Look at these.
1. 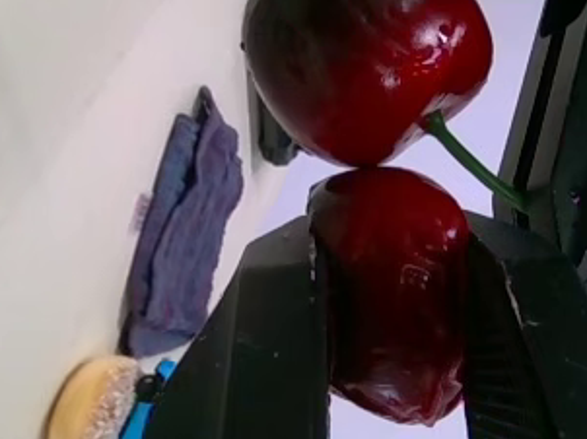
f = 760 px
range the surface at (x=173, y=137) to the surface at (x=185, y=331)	16 cm
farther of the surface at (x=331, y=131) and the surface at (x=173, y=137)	The surface at (x=173, y=137)
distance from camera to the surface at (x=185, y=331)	58 cm
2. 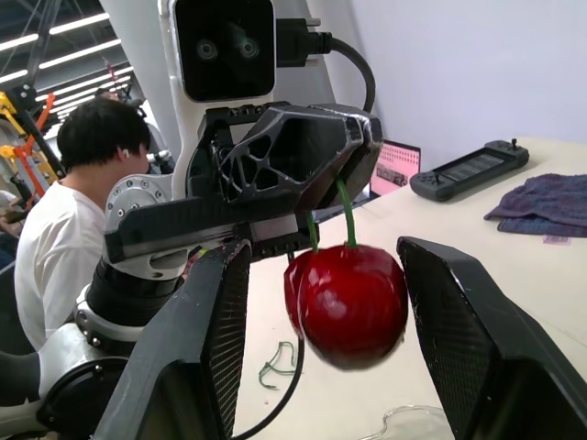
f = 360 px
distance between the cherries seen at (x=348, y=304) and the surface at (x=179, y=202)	8 cm
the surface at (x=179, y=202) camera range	13 cm
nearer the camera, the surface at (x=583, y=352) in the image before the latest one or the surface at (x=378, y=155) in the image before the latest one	The surface at (x=583, y=352) in the image before the latest one
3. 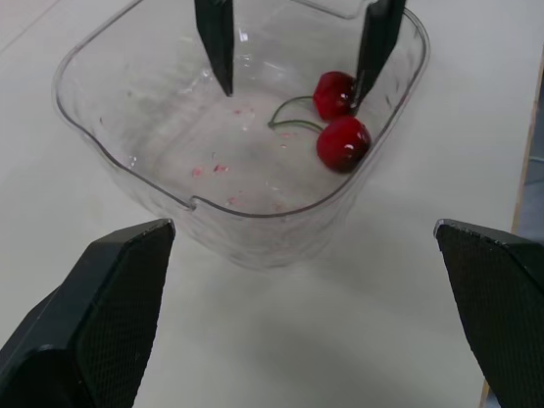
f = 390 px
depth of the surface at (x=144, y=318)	8 cm
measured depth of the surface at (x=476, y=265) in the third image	8 cm
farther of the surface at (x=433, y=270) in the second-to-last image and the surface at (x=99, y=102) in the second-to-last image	The surface at (x=99, y=102) in the second-to-last image
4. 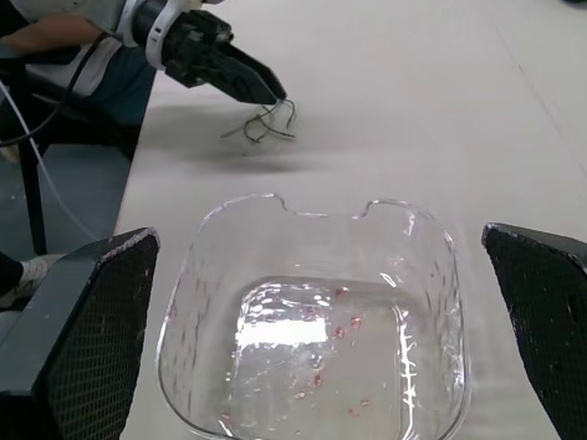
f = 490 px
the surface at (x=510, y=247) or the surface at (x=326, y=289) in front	The surface at (x=510, y=247)
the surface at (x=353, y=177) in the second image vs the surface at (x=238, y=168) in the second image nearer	The surface at (x=353, y=177) in the second image
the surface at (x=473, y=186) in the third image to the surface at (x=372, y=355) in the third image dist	12 cm
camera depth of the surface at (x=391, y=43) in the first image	9 cm
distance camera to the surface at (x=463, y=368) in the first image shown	9 cm
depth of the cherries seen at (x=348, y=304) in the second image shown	8 cm
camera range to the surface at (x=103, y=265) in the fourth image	7 cm
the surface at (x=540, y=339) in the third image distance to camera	6 cm
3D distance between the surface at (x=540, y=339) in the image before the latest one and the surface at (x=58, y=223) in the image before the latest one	23 cm
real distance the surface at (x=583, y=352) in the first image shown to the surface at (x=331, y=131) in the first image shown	4 cm
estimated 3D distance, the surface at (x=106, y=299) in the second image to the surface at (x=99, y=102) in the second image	79 cm
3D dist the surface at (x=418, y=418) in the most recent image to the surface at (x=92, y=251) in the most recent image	25 cm
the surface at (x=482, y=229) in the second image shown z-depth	52 cm
